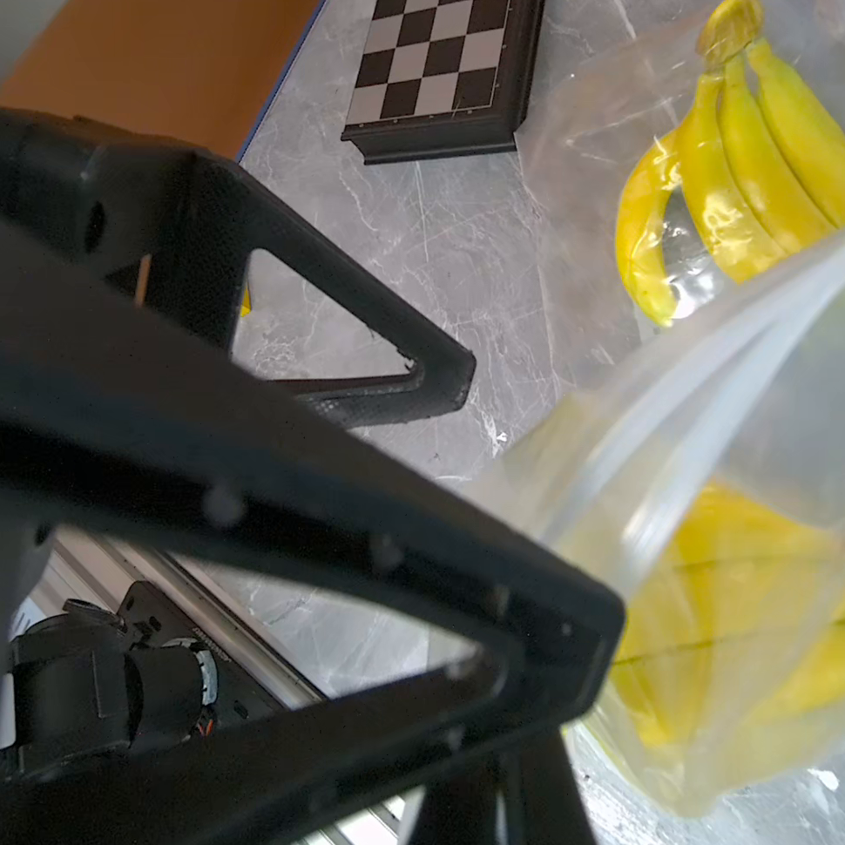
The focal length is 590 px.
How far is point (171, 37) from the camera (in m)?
0.584
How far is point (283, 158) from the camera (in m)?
0.608
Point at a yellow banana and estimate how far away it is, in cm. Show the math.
Pixel: (652, 180)
Edge pixels: (646, 313), (647, 153)
Size in the image = sqrt((647 - 646)^2 + (313 - 153)^2) = 160 px
Actual size ≈ 11.4 cm
Distance from the camera = focal length * actual size / size in the image = 590 * 11.4 / 160 = 42.0 cm
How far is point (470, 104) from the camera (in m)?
0.481
